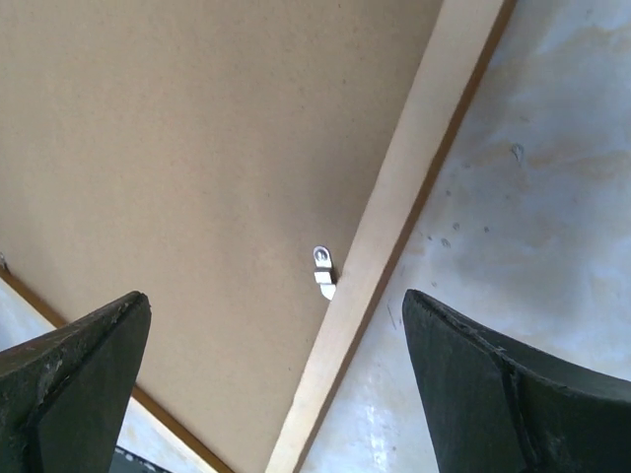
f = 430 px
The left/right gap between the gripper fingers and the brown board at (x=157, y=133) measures 6.3cm left.
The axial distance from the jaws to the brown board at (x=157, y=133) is 10.3cm.
